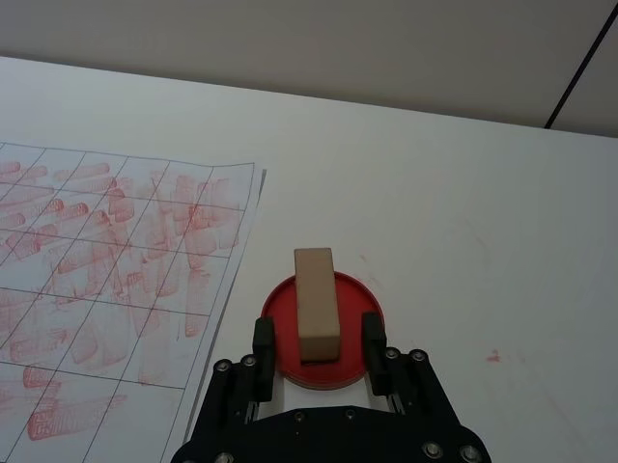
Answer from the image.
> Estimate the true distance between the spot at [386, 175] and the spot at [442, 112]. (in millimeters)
117 millimeters
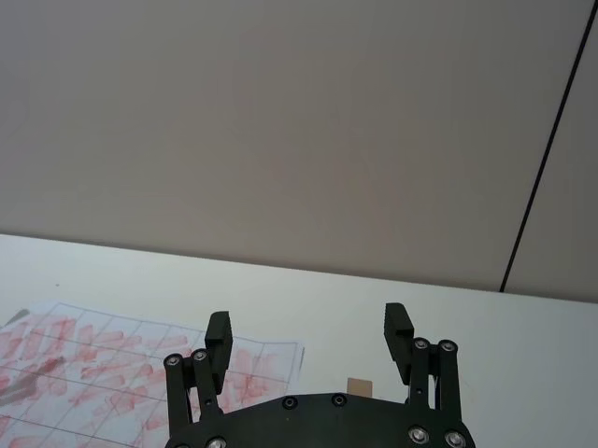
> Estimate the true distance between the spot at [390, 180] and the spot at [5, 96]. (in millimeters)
415 millimeters
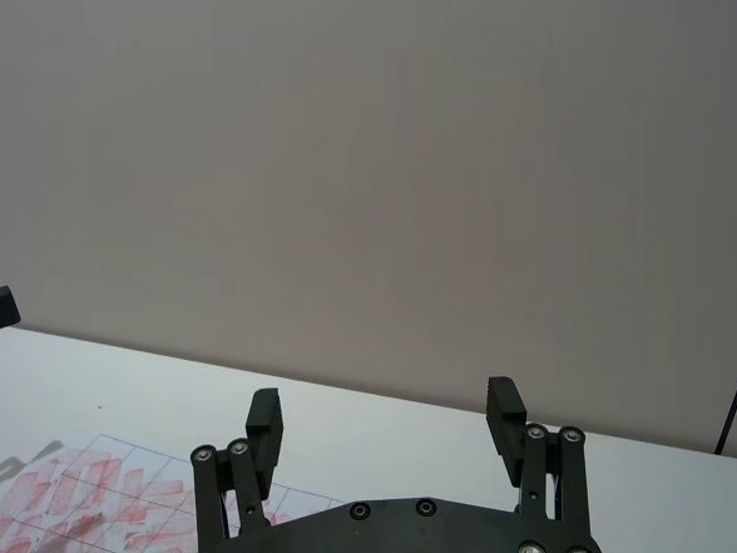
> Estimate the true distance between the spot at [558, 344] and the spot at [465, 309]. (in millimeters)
76 millimeters
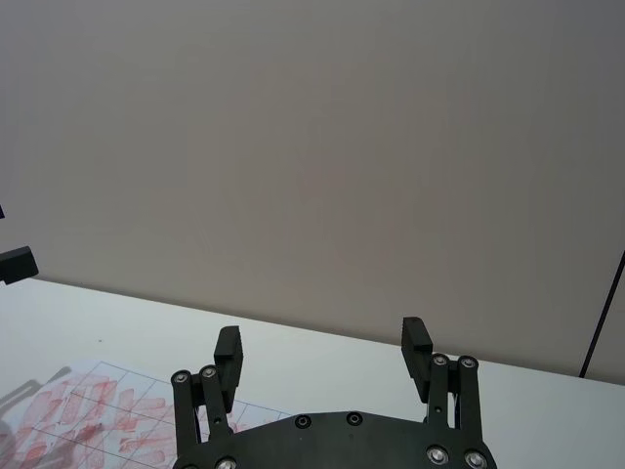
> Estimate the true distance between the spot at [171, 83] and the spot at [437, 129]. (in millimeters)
244 millimeters
